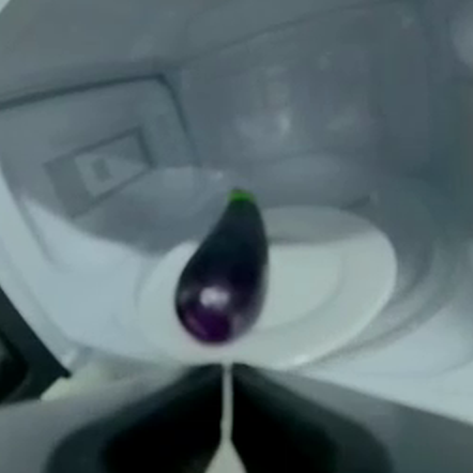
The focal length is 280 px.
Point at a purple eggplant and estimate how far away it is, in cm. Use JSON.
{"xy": [226, 273], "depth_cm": 12.6}
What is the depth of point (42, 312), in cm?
17.8
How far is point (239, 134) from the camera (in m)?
0.326
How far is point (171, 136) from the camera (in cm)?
33.8
